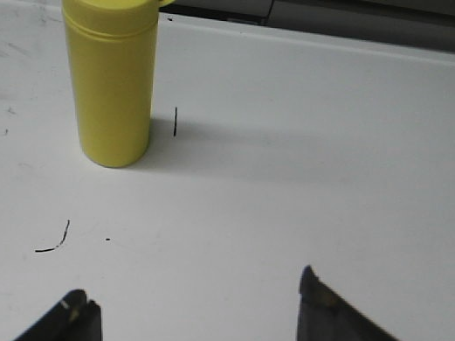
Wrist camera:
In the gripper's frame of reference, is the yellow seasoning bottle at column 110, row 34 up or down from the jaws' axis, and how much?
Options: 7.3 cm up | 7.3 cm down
7.3 cm up
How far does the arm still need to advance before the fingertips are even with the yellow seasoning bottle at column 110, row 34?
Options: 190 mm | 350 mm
190 mm
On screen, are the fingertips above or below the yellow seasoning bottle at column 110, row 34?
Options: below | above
below
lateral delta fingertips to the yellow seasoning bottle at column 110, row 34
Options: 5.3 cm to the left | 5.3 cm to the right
5.3 cm to the left
